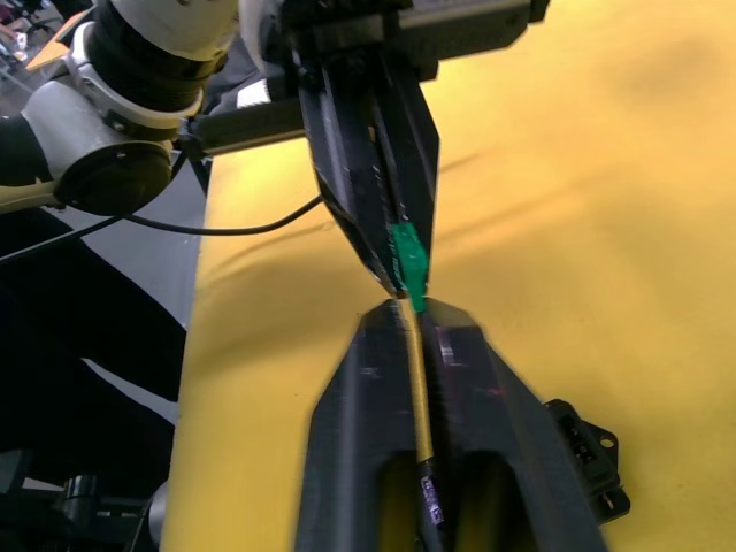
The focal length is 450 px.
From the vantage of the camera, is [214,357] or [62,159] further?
[214,357]

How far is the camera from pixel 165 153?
0.882ft

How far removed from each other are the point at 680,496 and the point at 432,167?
0.175m

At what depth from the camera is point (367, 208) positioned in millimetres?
104

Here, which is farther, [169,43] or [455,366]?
[169,43]

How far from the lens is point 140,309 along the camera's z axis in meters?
0.861

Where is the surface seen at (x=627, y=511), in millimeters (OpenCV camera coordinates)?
(96, 88, 164)

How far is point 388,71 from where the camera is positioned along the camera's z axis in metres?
0.124

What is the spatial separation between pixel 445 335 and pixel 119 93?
232 mm

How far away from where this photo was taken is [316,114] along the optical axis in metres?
0.120

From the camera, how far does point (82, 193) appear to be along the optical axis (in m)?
0.257

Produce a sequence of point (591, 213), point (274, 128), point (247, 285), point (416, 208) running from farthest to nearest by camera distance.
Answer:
1. point (247, 285)
2. point (591, 213)
3. point (274, 128)
4. point (416, 208)

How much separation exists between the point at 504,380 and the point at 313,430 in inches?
1.18

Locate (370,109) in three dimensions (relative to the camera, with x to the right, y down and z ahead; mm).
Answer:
(1, -44, 121)

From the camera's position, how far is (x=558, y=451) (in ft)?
0.203

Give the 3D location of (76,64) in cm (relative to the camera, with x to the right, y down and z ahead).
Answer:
(-15.1, -10.7, 22.9)

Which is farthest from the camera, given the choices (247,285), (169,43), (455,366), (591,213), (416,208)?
(247,285)

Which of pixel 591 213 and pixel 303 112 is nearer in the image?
pixel 303 112

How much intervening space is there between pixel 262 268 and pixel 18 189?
0.160 m

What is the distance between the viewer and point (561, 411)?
0.609 feet

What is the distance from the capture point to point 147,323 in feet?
2.849

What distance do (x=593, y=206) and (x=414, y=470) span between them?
26.8 centimetres
